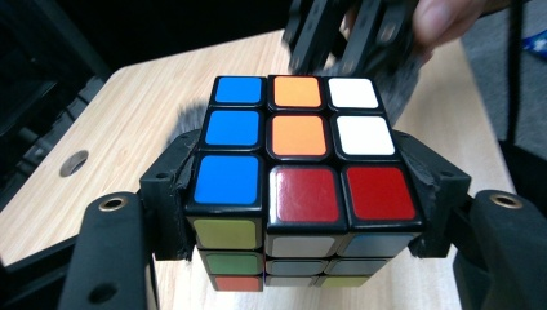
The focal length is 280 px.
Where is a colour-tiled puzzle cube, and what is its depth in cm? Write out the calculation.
Location: (305, 209)
Endpoints: (193, 184), (410, 179)
Apparent span = √((410 − 193)² + (184 − 179)²) = 217 px
Real span ≈ 6.3 cm
Distance from the camera = focal length × real span ÷ apparent span = 280 × 6.3 ÷ 217 = 8.1 cm
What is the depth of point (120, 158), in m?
0.384
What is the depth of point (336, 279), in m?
0.104
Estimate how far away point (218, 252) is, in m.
0.089
